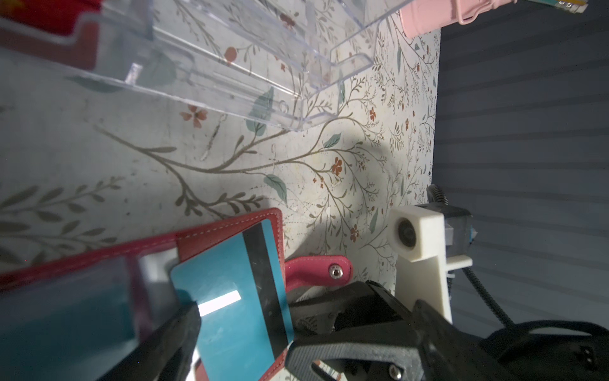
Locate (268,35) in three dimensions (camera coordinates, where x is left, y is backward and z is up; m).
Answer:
(0.022, -0.127, 0.087)

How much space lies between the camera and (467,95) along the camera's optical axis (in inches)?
19.68

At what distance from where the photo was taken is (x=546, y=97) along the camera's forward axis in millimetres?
421

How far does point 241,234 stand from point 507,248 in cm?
60.5

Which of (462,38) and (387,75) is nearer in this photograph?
(387,75)

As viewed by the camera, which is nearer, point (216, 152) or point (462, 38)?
point (216, 152)

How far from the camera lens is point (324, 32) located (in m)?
0.168

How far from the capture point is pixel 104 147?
0.077m

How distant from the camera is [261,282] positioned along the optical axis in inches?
4.91

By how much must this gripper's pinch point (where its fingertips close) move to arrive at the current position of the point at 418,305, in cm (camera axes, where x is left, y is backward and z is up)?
(-4.9, 0.4, 0.6)

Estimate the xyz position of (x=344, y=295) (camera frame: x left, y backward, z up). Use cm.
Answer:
(-3.1, -16.6, -7.5)

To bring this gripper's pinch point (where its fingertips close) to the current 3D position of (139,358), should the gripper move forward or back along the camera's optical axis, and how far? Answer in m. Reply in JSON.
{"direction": "back", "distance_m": 0.030}

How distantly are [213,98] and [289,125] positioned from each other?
0.053m

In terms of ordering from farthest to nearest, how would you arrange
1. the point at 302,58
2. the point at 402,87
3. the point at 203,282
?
the point at 402,87, the point at 302,58, the point at 203,282

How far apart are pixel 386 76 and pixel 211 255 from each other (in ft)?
0.890

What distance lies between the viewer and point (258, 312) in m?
0.125

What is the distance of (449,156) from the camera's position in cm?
52.7

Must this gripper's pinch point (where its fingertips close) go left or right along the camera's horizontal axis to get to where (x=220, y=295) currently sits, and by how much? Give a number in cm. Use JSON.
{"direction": "left", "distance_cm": 4.1}

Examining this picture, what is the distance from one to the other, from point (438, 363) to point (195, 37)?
162 millimetres

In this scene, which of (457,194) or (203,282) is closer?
(203,282)

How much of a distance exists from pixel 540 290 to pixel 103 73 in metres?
0.706

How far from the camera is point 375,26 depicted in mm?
231

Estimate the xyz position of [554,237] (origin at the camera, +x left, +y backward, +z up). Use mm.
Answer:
(-497, -424, -87)

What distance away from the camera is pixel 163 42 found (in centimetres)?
8.9

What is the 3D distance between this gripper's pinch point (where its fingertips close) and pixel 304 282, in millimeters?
61

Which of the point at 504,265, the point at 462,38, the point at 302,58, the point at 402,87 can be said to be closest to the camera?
the point at 302,58

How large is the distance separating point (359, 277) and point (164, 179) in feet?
0.721
